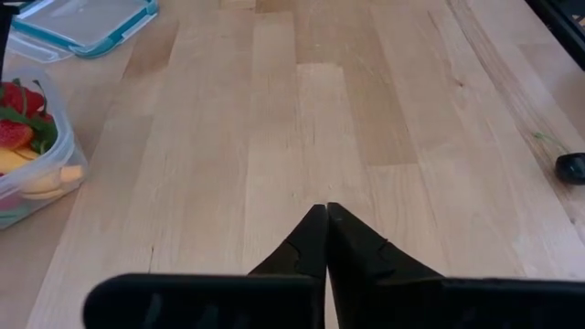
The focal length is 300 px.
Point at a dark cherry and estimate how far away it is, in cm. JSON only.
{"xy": [569, 167], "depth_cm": 21.8}
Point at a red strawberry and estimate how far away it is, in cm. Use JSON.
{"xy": [16, 133], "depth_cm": 22.4}
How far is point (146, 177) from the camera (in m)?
0.247
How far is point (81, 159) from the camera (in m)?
0.241
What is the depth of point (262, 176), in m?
0.243
